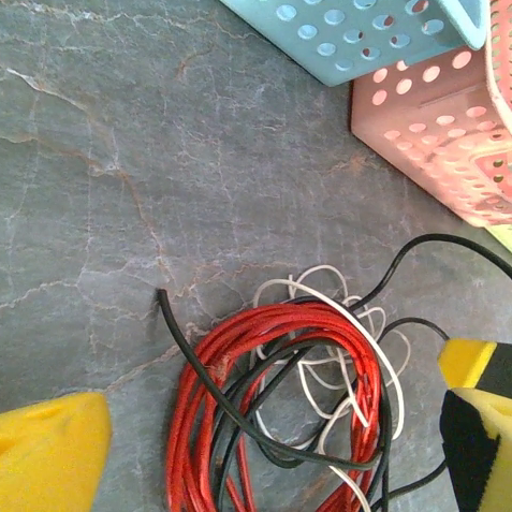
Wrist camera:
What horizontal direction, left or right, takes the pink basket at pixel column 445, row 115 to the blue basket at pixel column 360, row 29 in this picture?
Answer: Left
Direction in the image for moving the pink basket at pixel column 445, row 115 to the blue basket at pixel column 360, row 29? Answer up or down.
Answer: Up
